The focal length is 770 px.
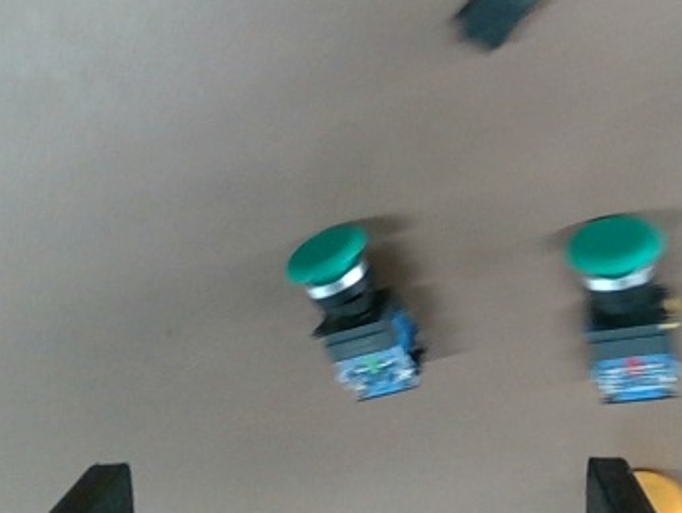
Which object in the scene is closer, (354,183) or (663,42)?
(663,42)

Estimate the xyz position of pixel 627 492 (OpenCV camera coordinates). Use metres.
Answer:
(0.050, 0.041, 0.133)

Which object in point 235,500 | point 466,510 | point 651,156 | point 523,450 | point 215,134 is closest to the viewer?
point 651,156

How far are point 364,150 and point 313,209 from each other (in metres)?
0.041

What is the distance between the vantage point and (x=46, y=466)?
19.60 inches

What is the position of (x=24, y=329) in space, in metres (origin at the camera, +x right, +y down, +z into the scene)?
(-0.174, 0.039, 0.448)

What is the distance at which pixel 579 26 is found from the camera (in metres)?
0.291

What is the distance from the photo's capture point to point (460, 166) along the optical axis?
1.095 feet

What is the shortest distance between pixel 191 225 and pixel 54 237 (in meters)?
0.079

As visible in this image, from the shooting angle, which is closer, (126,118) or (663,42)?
(663,42)

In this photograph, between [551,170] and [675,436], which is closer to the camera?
[551,170]

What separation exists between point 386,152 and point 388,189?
0.018 meters

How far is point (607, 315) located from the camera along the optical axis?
328mm

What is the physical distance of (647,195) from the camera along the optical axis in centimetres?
31.7

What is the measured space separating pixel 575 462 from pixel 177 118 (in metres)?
0.260

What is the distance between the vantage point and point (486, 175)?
1.092ft

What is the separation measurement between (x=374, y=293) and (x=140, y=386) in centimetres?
15.7

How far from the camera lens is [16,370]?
46.5 centimetres

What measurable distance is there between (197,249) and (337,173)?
3.41 inches

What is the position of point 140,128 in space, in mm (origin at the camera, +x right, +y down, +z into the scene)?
(-93, -61, 368)

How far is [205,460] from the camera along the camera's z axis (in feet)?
1.511

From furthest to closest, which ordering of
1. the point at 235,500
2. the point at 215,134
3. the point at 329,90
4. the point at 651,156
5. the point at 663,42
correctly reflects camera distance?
the point at 235,500 > the point at 215,134 > the point at 329,90 > the point at 651,156 > the point at 663,42

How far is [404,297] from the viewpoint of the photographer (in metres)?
0.375
